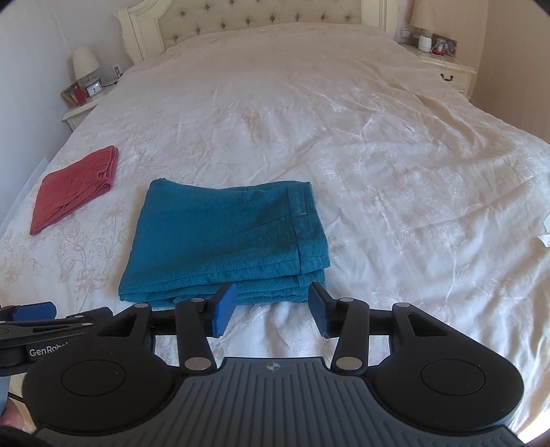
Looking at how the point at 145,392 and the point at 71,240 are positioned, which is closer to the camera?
the point at 145,392

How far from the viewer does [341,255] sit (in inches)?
15.39

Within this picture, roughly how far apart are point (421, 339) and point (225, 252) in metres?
0.329

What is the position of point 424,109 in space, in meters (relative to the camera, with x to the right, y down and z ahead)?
(0.462, -0.370, 0.617)

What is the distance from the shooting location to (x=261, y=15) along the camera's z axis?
4.059ft

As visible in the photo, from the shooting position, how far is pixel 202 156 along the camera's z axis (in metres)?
0.573

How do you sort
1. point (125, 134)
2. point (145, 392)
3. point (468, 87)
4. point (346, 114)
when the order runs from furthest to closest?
1. point (468, 87)
2. point (125, 134)
3. point (346, 114)
4. point (145, 392)

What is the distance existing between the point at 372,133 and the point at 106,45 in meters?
2.040

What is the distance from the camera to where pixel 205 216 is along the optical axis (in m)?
0.425

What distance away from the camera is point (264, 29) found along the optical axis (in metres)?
1.156

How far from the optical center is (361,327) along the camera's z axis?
0.076 metres

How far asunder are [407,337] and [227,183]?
482 millimetres

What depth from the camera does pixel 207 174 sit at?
0.532 meters

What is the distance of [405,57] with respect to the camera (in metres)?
0.920

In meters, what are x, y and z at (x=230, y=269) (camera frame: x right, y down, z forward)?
(-0.055, 0.050, 0.333)

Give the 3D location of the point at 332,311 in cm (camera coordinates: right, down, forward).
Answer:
(2.4, 3.2, 9.7)

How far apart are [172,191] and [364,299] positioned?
0.374 m

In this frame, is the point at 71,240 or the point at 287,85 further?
the point at 287,85

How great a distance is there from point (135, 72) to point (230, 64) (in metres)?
0.720

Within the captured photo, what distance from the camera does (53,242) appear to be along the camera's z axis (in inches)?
18.38

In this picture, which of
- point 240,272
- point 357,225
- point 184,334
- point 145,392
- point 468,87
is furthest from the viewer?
point 468,87

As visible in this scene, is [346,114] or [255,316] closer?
[255,316]

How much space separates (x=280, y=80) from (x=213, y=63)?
46.3 cm
